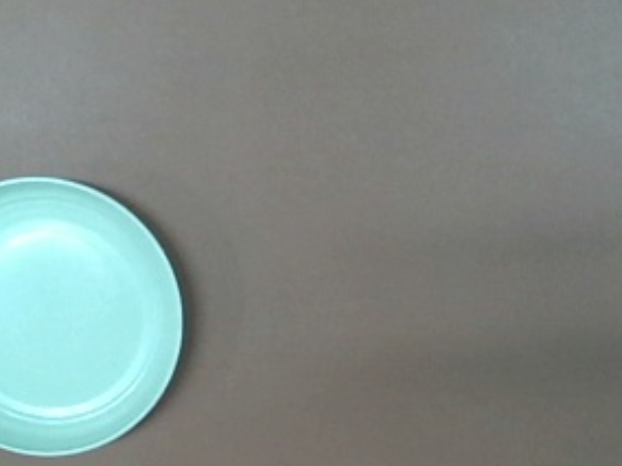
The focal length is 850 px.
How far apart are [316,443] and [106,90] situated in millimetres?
295

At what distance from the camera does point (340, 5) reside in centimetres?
59.3

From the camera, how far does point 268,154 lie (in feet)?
1.965

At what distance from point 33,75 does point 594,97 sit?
1.262 ft

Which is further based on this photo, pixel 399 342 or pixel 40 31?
pixel 399 342

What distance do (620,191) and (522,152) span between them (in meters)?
0.075

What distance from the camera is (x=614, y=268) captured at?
2.050 ft

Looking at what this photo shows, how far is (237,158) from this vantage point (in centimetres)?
59.7

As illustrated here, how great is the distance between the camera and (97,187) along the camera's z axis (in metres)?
0.592

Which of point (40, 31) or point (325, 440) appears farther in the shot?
point (325, 440)

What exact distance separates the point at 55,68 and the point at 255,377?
25.9cm

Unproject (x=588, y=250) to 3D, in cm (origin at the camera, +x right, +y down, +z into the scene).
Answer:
(19.3, 1.4, 62.2)

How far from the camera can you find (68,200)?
0.580 meters

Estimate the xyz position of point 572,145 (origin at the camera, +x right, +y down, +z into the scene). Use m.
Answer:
(0.178, -0.059, 0.614)

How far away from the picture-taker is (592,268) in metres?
0.624

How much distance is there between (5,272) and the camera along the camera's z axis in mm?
588

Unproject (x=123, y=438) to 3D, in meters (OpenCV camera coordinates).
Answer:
(-0.139, 0.153, 0.610)

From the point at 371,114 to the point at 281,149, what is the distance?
66mm

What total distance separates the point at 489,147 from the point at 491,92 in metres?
0.037

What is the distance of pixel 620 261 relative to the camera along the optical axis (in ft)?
2.051
